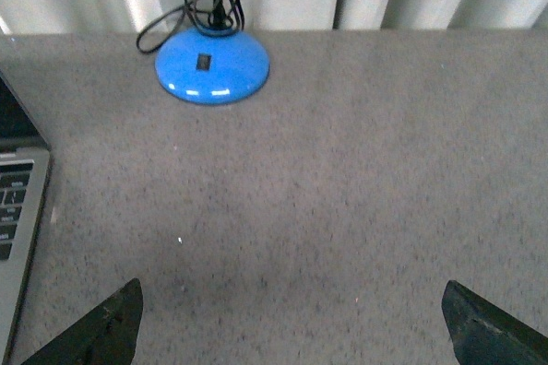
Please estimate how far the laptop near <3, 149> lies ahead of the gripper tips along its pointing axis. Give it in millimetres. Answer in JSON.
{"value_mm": 256}
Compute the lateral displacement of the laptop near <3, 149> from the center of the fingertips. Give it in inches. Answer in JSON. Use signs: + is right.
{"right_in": -10.0}
